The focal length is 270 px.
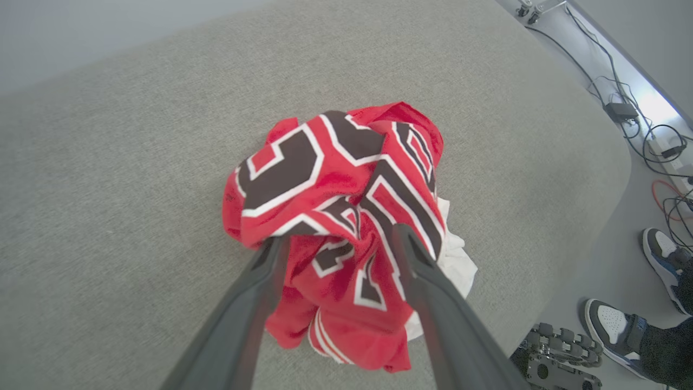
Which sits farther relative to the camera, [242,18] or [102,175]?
[242,18]

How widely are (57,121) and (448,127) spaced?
389 millimetres

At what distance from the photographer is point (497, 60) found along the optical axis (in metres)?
0.37

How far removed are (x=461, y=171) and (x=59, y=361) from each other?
370 millimetres

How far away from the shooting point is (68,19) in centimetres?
32.8

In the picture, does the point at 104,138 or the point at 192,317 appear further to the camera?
the point at 104,138

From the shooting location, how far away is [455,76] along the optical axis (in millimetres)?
335

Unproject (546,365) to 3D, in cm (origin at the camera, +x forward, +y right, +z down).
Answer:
(40.5, 31.8, 25.1)

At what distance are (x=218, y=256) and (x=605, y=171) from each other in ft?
1.60

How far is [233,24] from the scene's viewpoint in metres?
0.31

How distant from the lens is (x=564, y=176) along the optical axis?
33.1cm

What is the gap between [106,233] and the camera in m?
0.20

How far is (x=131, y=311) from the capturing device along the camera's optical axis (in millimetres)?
184

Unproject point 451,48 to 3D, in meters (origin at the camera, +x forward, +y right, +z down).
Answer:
(0.356, 0.144, -0.218)

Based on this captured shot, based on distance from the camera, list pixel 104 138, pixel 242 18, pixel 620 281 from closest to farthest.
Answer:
pixel 104 138 → pixel 242 18 → pixel 620 281

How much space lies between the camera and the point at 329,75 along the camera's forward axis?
0.29m

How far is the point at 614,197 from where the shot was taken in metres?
0.34

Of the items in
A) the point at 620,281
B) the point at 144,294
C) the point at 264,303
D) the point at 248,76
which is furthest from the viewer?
the point at 620,281

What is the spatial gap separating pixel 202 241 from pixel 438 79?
1.036ft

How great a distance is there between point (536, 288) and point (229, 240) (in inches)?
12.20

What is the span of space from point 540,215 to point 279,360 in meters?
0.32

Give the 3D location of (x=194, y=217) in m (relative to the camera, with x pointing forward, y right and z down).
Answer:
(0.213, -0.123, 0.008)

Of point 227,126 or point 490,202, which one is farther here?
point 490,202
